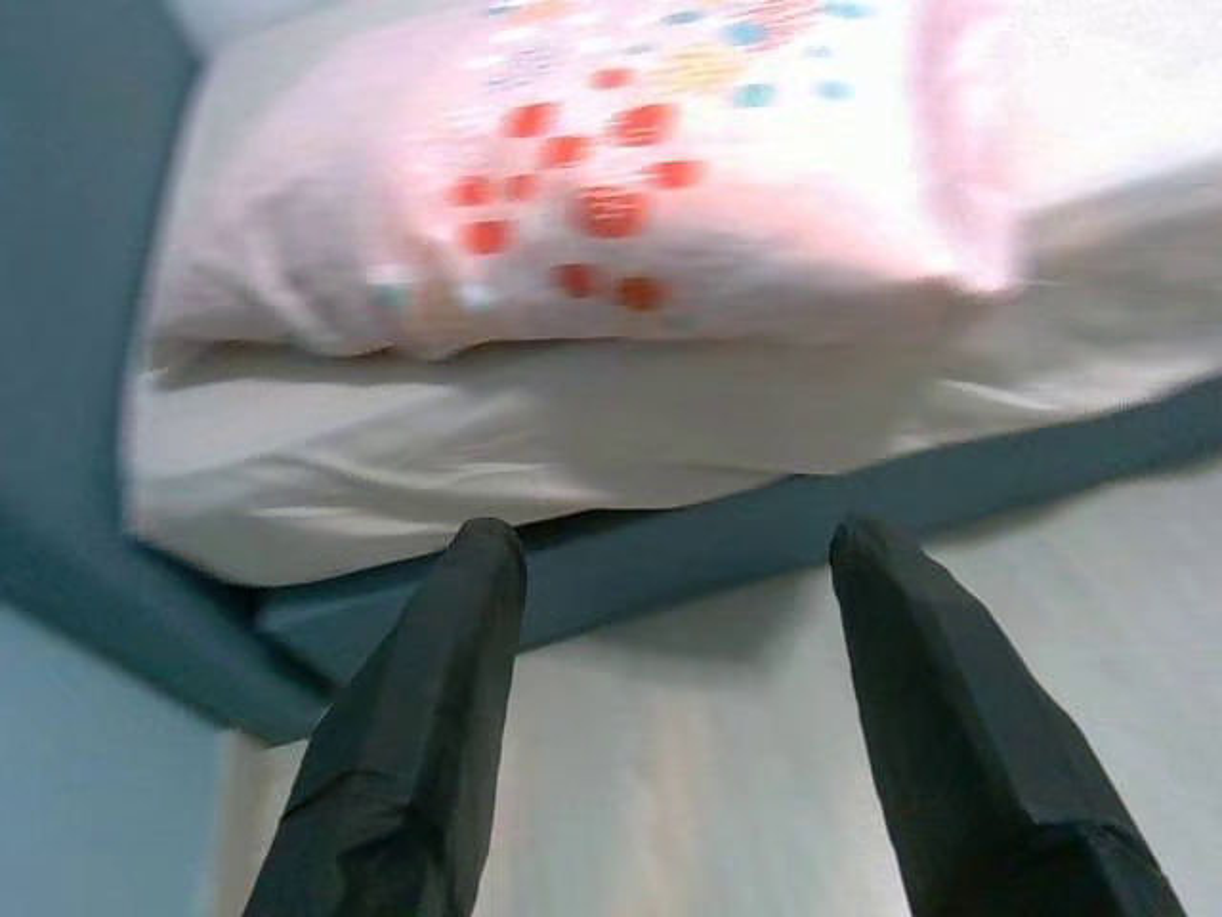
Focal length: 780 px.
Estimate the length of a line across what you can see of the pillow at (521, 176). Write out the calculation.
True size ≈ 56.9 cm
Endpoints: (212, 190), (1002, 156)
Size in pixels = √((1002 − 212)² + (190 − 156)²) = 791 px
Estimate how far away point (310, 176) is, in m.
0.541
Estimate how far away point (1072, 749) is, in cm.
6.6
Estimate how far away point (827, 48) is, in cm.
47.0
